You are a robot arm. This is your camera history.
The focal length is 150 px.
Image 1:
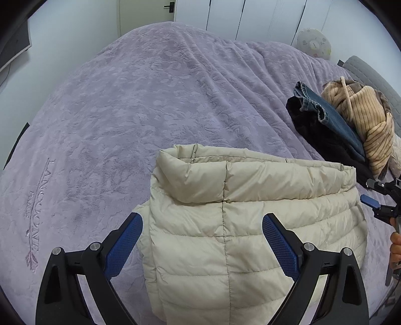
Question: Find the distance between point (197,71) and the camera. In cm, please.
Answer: 40.8

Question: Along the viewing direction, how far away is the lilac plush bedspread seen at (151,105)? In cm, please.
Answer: 32.4

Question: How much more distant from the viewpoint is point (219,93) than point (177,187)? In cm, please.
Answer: 21.6

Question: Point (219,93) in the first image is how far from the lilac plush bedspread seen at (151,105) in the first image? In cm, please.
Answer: 18.5

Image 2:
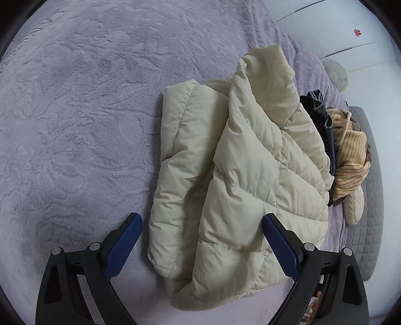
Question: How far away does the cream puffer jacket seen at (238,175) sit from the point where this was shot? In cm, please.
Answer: 9.3

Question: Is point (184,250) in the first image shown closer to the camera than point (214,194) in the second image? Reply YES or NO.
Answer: NO

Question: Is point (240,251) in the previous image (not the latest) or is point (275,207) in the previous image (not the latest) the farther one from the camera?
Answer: point (275,207) in the previous image (not the latest)

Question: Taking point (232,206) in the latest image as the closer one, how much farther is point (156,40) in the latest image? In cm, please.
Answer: 3.7

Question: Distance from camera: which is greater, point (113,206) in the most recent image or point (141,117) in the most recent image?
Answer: point (141,117) in the most recent image

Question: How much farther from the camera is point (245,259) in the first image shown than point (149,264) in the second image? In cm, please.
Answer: 3.3

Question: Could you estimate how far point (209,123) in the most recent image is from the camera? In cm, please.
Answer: 10.6

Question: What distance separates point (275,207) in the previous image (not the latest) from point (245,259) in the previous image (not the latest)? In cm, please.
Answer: 7.3

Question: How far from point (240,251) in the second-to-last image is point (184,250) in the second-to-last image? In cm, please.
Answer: 5.8

